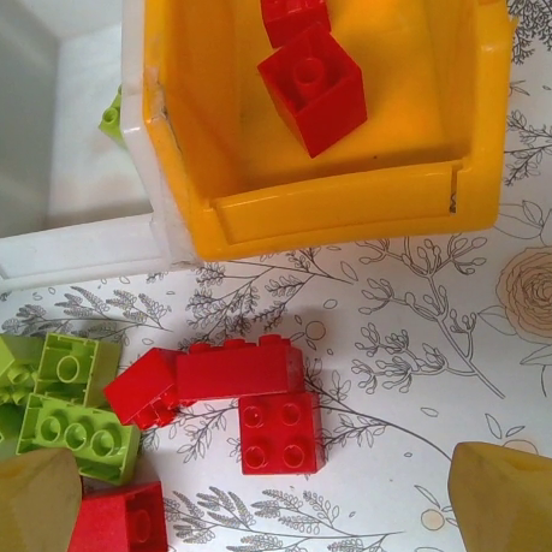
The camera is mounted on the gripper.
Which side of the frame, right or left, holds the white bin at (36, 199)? left
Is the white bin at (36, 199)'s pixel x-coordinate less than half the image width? yes
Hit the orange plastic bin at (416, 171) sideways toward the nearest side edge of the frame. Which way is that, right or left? right
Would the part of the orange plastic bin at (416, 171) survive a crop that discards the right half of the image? no
